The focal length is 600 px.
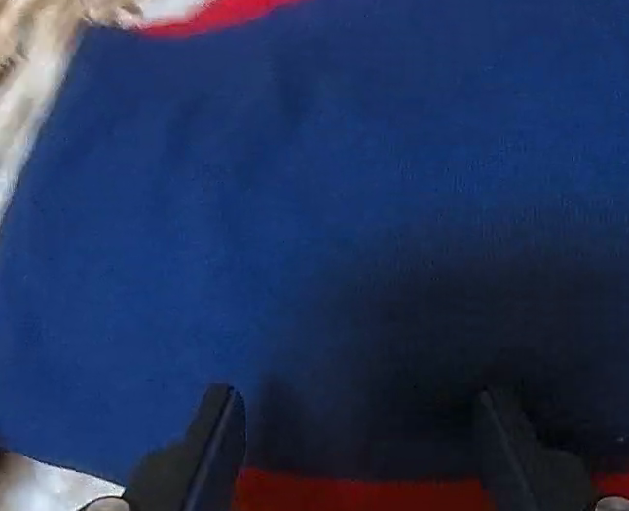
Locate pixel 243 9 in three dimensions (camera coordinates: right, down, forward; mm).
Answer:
(-39, -132, 303)

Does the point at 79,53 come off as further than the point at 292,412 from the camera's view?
Yes

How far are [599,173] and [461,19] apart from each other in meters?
0.087

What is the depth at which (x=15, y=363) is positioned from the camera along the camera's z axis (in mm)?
238

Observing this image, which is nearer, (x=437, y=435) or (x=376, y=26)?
(x=437, y=435)

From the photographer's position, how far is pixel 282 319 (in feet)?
0.554

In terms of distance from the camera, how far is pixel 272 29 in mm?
262

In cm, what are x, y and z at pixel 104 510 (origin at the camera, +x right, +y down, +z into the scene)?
(-3.1, 3.8, 7.9)

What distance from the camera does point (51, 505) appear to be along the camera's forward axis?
229 mm

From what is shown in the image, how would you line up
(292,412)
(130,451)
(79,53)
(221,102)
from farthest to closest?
(79,53) → (221,102) → (130,451) → (292,412)

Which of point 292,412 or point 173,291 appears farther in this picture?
point 173,291

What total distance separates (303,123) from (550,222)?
9.4 centimetres

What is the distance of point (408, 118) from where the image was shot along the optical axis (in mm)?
181

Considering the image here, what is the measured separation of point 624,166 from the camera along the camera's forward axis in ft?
0.455

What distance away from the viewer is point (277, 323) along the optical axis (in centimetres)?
17.0

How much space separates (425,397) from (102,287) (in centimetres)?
13.8

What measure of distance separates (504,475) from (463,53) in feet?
0.465

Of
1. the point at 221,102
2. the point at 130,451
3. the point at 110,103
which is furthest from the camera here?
the point at 110,103

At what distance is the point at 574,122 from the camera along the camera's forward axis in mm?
153

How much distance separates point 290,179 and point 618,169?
100 millimetres

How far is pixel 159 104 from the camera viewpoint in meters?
0.261

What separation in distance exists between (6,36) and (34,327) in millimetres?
495

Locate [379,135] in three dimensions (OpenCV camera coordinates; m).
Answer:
(0.020, -0.037, 0.181)
